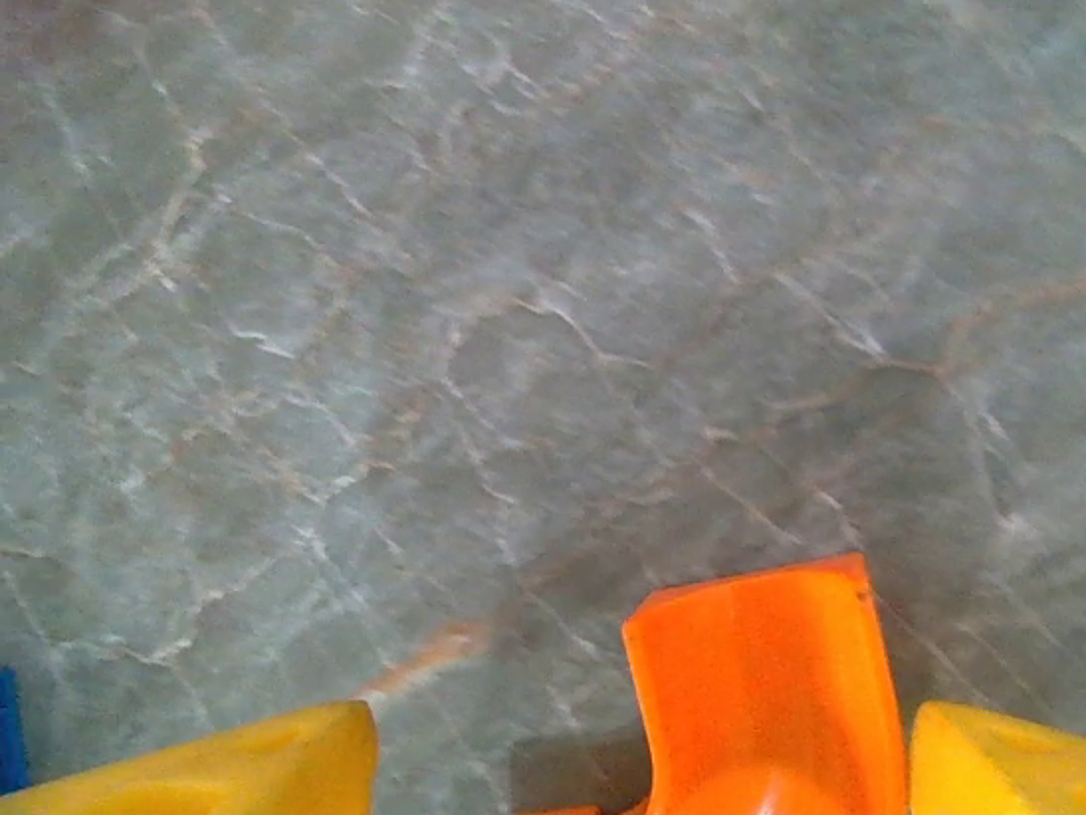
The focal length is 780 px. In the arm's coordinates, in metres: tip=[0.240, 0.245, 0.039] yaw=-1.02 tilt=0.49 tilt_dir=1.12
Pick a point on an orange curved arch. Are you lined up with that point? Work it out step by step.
Orange curved arch: pixel (761, 776)
Going straight down, the gripper lands at: (661, 717)
Error right in the image ≈ 0.013 m
Error up in the image ≈ -0.007 m
Image right, in the arm's axes = (cos(yaw), sin(yaw)) = (cos(-1.02), sin(-1.02)) = (0.523, -0.852)
Image up, in the arm's axes = (-sin(yaw), cos(yaw)) = (0.852, 0.523)
Move = error right × image right + error up × image up = 0.013 × (0.523, -0.852) + (-0.007) × (0.852, 0.523) = (0.001, -0.015) m
New position = tip + move = (0.240, 0.245) + (0.001, -0.015) = (0.241, 0.230) m
Length of the move = √(0.001² + (-0.015)²) = 0.015 m
Lined up (within 0.02 m)? 0.015 < 0.02, so yes
